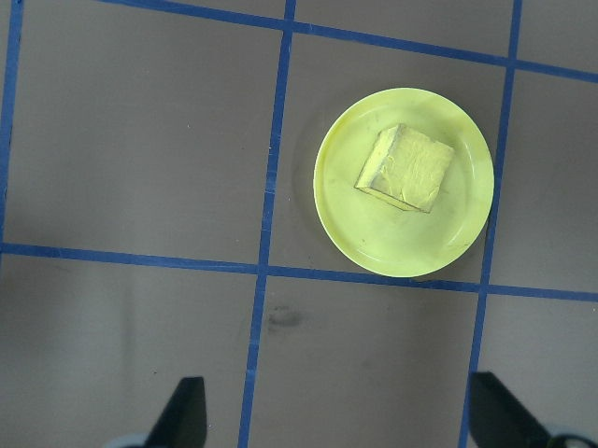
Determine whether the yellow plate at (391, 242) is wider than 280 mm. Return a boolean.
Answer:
False
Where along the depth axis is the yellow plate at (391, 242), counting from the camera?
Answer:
437 mm
